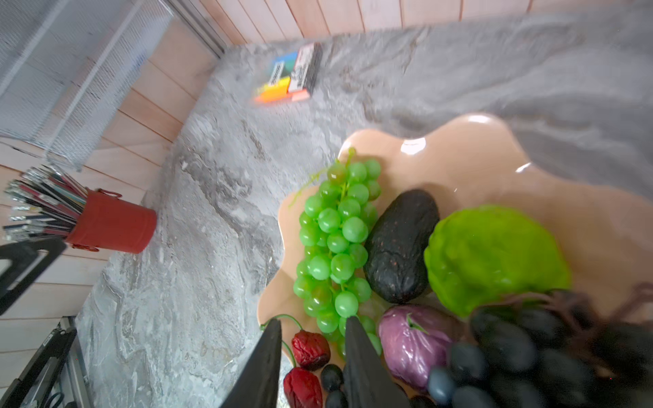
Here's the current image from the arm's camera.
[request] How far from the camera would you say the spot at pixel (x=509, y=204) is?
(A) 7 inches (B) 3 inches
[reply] (A) 7 inches
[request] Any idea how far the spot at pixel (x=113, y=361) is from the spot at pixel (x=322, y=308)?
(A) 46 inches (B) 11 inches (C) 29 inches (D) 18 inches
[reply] (D) 18 inches
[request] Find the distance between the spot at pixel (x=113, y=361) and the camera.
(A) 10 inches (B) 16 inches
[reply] (B) 16 inches
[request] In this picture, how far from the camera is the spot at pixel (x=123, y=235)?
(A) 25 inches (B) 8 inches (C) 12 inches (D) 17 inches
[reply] (D) 17 inches
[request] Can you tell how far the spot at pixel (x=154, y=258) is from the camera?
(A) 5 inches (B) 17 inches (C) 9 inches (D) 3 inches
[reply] (B) 17 inches
